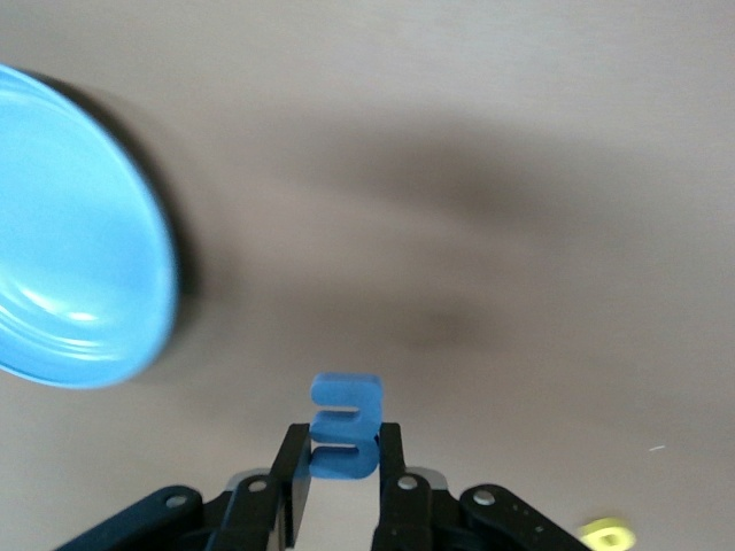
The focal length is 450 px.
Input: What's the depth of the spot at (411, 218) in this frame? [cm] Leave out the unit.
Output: 23.5
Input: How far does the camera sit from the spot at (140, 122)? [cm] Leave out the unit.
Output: 23.9
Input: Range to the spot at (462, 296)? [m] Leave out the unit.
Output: 0.248
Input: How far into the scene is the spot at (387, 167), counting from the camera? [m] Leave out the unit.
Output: 0.226
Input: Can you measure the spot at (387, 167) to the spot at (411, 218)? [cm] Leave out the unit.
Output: 3.0
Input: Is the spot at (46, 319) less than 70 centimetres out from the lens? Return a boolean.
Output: true
